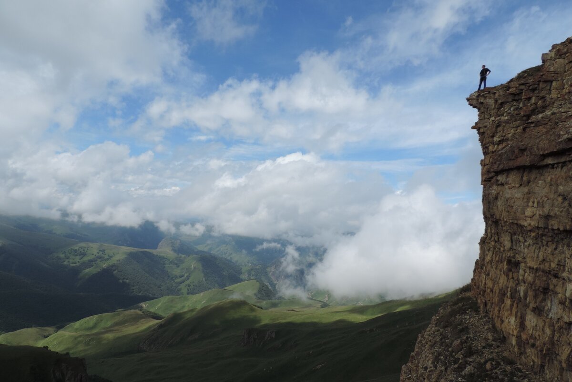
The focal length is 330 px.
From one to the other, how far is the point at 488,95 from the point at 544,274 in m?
16.7

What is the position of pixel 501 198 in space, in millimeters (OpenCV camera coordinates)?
(18296, 669, 27641)

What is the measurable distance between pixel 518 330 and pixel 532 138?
13.8 metres

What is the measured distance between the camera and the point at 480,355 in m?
25.4

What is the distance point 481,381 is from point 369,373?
62.9 metres

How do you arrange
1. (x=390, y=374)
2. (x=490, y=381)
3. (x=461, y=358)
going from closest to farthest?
(x=490, y=381) < (x=461, y=358) < (x=390, y=374)

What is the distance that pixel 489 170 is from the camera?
29.7 metres

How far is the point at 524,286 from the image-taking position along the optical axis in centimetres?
2388

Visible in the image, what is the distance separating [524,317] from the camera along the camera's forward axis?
23156mm

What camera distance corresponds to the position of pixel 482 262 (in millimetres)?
33469

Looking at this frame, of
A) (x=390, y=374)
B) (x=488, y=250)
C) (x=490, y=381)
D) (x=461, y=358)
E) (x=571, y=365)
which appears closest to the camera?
(x=571, y=365)

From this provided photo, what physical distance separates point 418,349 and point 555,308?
682 inches

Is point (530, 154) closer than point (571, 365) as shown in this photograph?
No

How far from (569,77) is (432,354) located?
2493 cm

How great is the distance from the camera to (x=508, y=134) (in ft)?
90.3

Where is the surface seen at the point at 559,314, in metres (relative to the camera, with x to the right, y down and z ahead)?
(16.58, 7.46, 19.69)

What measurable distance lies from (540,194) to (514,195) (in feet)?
10.6

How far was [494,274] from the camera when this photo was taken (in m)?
29.2

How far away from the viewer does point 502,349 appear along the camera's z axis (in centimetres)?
2512

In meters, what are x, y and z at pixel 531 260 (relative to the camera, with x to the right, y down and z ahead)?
(17.22, 4.86, 22.78)

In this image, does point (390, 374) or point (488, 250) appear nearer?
point (488, 250)

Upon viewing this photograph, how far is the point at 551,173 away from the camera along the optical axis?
71.2 feet
